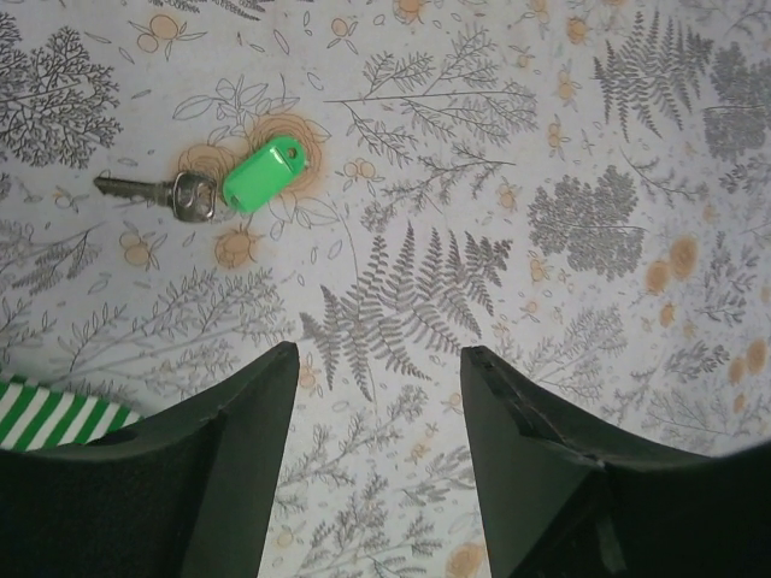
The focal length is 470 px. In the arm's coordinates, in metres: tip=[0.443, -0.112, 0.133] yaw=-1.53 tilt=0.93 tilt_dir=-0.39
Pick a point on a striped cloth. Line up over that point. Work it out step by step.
Striped cloth: at (39, 416)
Where the gripper would land: (273, 317)
Offset right in the picture ≈ -0.104 m
Offset up in the picture ≈ -0.035 m
Picture right, in the arm's axes = (cos(yaw), sin(yaw)) = (cos(-1.53), sin(-1.53)) = (0.041, -0.999)
Picture up, in the arm's axes = (-sin(yaw), cos(yaw)) = (0.999, 0.041)
Move = offset right × picture right + offset up × picture up = -0.104 × (0.041, -0.999) + (-0.035) × (0.999, 0.041) = (-0.039, 0.102) m
Goal = tip + move = (0.443, -0.112) + (-0.039, 0.102) = (0.404, -0.010) m
Length of the move = √((-0.039)² + 0.102²) = 0.109 m
Lined up before the move (within 0.02 m)? 0.109 ≥ 0.02, so no
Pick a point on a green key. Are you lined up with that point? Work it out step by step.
Green key: at (258, 180)
Where the gripper would land: (273, 317)
Offset right in the picture ≈ -0.009 m
Offset up in the picture ≈ 0.071 m
Picture right, in the arm's axes = (cos(yaw), sin(yaw)) = (cos(-1.53), sin(-1.53)) = (0.041, -0.999)
Picture up, in the arm's axes = (-sin(yaw), cos(yaw)) = (0.999, 0.041)
Move = offset right × picture right + offset up × picture up = -0.009 × (0.041, -0.999) + 0.071 × (0.999, 0.041) = (0.071, 0.012) m
Goal = tip + move = (0.443, -0.112) + (0.071, 0.012) = (0.514, -0.100) m
Length of the move = √(0.071² + 0.012²) = 0.072 m
Lined up (within 0.02 m)? 0.072 ≥ 0.02, so no
